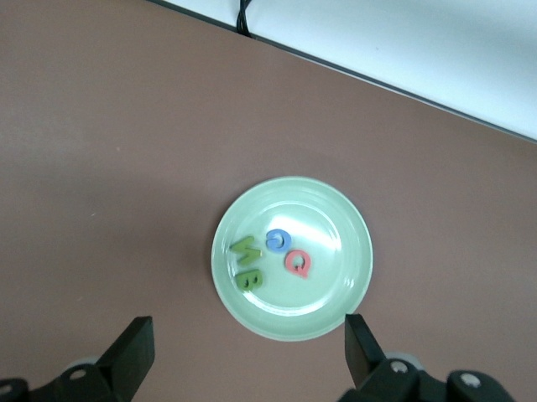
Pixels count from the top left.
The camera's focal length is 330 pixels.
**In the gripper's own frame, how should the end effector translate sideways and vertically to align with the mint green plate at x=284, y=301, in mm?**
30 millimeters to the right / 92 millimeters down

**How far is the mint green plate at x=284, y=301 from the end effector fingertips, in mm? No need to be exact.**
about 254 millimeters

